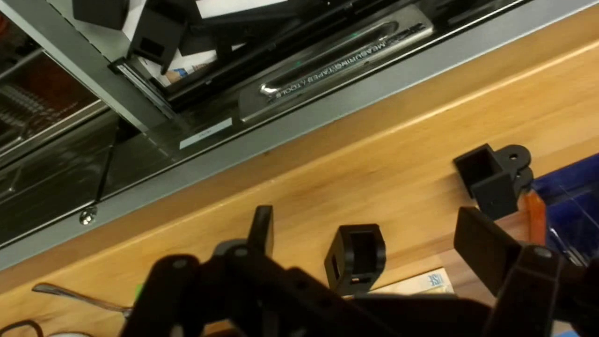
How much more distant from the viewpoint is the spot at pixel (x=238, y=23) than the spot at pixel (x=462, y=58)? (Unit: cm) Something like 13.4 cm.
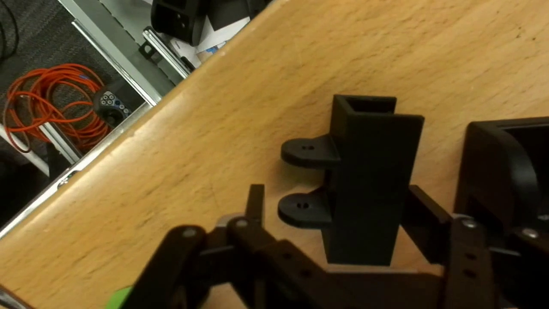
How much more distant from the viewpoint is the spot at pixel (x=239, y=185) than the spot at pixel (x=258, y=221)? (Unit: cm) Something like 5.2 cm.
